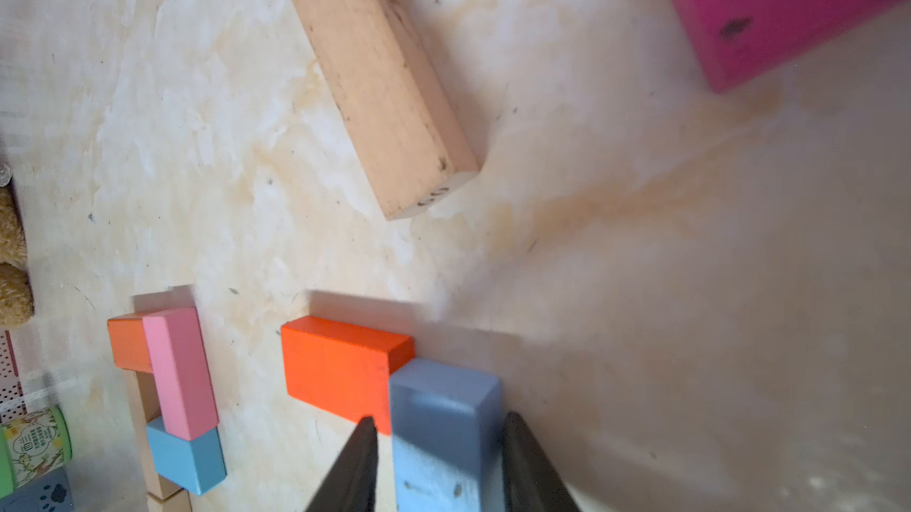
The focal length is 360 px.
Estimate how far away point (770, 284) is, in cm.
6.5
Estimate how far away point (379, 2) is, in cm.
8.7
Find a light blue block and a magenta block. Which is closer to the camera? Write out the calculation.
Light blue block: pixel (445, 399), depth ~ 8.8 cm
Magenta block: pixel (176, 357), depth ~ 17.8 cm
Comparison: 8.8 < 17.8
Answer: light blue block
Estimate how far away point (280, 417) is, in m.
0.159
